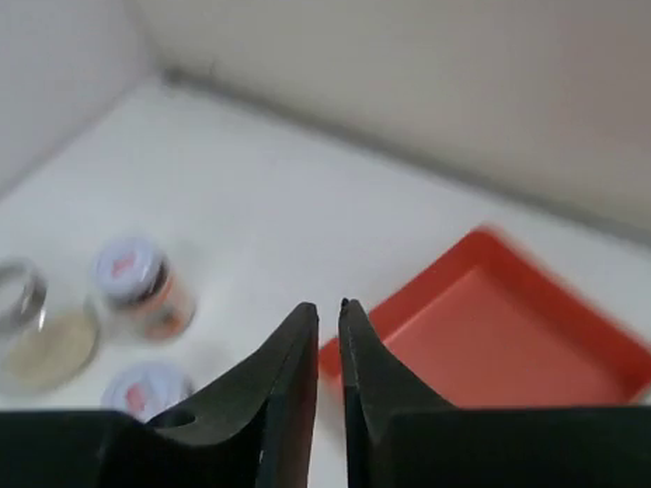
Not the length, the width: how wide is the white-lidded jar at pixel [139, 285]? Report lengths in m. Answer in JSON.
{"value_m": 0.060}
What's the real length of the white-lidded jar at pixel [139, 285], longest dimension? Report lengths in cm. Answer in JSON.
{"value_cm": 10.4}
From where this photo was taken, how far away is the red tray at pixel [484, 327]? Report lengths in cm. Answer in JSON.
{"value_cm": 50.1}
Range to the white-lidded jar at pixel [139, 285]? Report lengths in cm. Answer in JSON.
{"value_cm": 47.3}
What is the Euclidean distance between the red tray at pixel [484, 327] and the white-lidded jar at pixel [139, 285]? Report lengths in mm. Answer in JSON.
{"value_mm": 306}
